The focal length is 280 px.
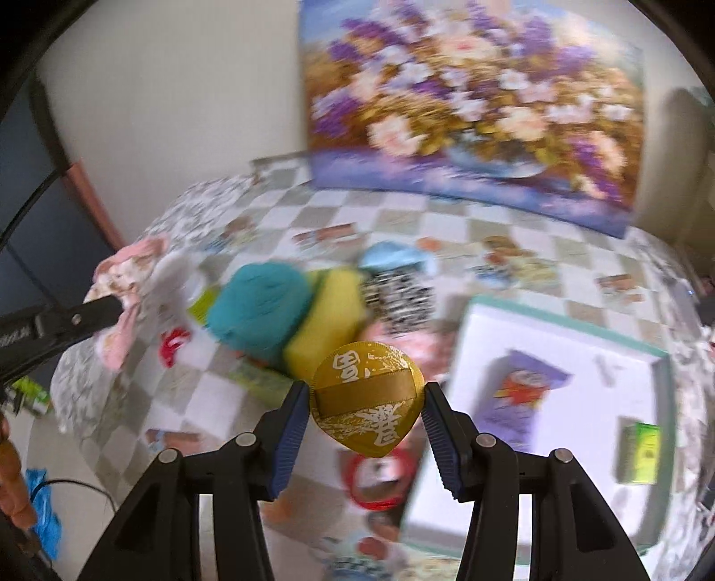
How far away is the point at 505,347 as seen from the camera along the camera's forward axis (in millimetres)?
244

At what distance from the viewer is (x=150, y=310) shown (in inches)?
13.71

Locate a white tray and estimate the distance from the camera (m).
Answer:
(559, 326), 0.232 m

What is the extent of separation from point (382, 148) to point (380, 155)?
0.043ft

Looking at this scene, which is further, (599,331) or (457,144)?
(457,144)

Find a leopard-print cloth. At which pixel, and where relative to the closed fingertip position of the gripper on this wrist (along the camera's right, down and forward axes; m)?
[400, 297], offset (0.030, -0.050, 0.091)

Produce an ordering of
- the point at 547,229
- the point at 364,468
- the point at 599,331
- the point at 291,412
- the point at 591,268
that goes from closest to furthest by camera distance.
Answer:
the point at 291,412 → the point at 364,468 → the point at 599,331 → the point at 591,268 → the point at 547,229

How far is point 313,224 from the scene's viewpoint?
39.8 cm

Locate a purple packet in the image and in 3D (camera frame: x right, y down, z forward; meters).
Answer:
(519, 393), at (0.125, 0.063, 0.188)

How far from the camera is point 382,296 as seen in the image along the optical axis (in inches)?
8.95

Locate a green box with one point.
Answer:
[641, 452]

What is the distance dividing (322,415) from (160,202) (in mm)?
1057

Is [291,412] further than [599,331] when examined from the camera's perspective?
No

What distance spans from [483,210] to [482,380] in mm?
273

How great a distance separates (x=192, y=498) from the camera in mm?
58

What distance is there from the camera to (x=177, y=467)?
5.8 centimetres

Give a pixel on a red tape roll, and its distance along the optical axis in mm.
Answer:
(380,478), 186 mm

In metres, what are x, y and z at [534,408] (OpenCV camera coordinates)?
(0.133, 0.073, 0.174)

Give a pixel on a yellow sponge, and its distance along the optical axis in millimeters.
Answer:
[331,313], 215 millimeters

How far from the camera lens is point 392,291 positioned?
0.22 meters

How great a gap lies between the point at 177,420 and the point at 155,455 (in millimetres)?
56

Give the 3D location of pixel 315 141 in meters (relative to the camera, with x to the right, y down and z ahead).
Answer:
(-0.081, -0.298, 0.401)

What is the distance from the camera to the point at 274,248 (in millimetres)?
379
